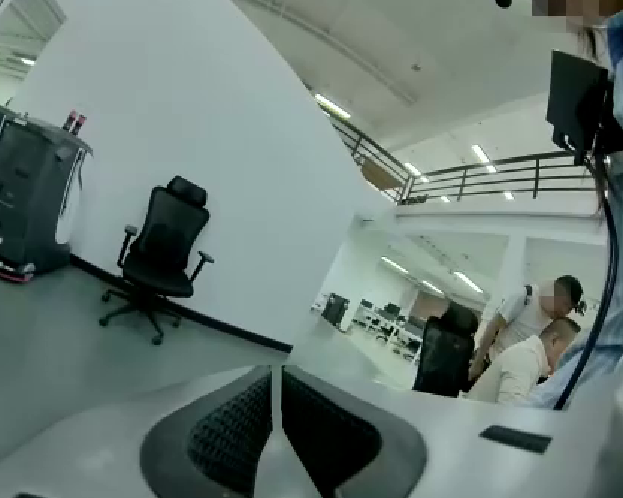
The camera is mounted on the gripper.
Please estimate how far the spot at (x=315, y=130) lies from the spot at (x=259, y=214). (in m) The distance is about 0.998 m.
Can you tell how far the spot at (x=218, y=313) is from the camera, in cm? 191.4 cm from the camera.
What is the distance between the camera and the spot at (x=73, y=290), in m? Around 1.071 m.
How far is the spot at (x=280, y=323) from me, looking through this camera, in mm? About 2190 mm from the camera.
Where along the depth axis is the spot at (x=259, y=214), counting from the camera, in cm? It's 195.9 cm away.
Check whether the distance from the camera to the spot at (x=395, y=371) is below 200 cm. no
